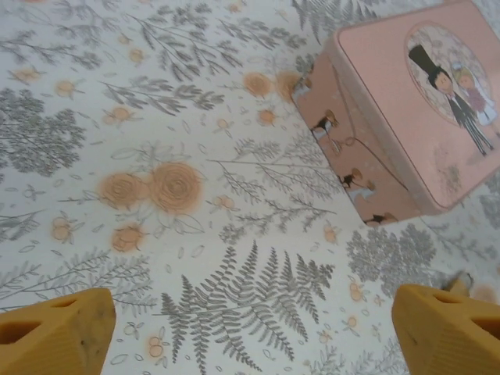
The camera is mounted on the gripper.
to reach the pink box near (414, 116) do the jaws go right? Reply YES or NO. YES.
in gripper frame, up/down to the pink box near (414, 116)? Report lengths in inches. Tell me briefly. Estimate: 0.6 in up.
How far should I advance the hand so its fingertips are level with the pink box near (414, 116)? Report lengths in inches. Tell me briefly. Around 7.7 in forward.
